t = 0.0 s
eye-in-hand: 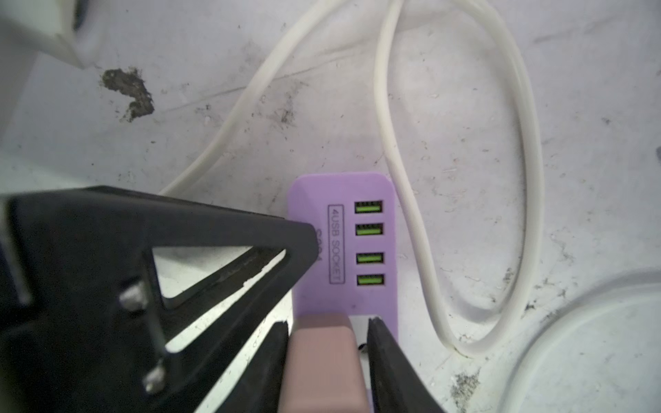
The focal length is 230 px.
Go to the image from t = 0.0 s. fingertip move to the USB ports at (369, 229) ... Right by 2.0 centimetres; up by 3.2 centimetres; forward by 2.2 centimetres
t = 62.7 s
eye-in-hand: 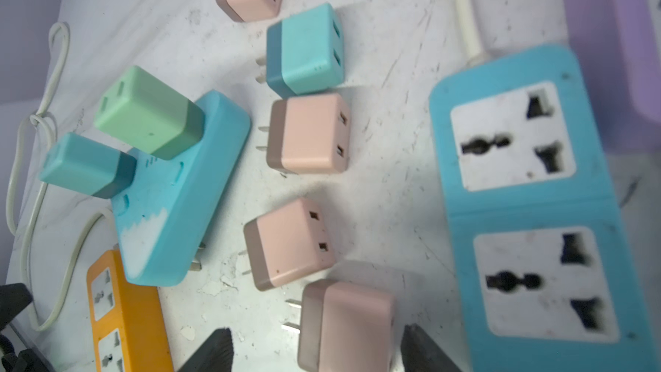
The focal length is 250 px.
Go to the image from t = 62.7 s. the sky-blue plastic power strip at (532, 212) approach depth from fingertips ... 1.5 centimetres
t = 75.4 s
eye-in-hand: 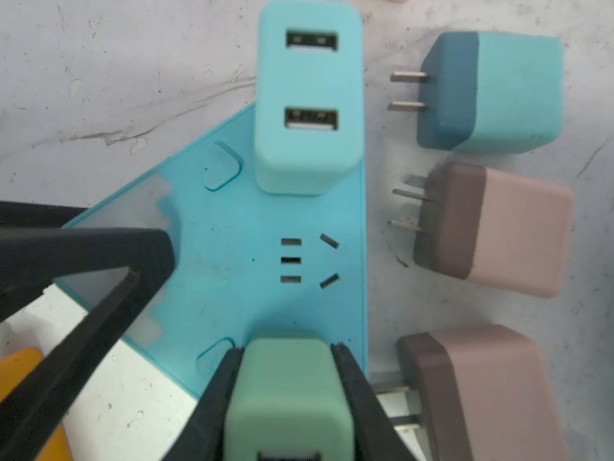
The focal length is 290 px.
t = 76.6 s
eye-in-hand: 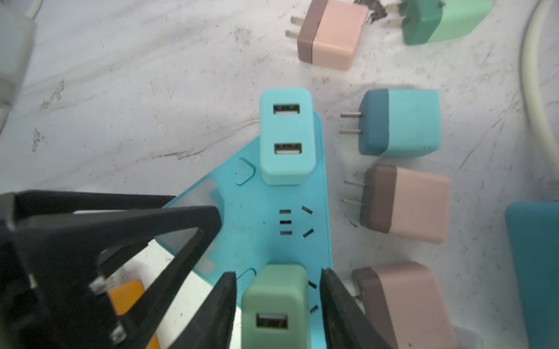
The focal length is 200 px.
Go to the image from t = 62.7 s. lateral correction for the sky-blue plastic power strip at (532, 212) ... Right
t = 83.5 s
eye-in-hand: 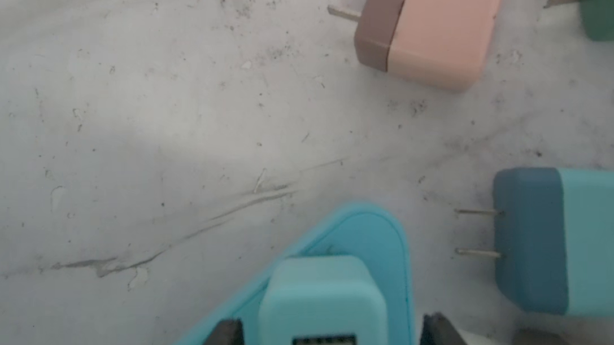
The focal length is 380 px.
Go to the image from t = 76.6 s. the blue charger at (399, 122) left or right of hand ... Right
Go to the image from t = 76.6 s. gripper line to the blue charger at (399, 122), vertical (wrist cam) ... Up by 5.4 centimetres
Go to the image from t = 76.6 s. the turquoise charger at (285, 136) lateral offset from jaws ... Right by 0.6 centimetres
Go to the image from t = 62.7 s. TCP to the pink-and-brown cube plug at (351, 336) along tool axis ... 1.6 centimetres
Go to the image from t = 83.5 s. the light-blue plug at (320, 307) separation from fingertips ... 2.6 centimetres
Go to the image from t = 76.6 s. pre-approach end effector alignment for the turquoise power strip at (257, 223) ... Left by 1.1 centimetres; up by 0.2 centimetres
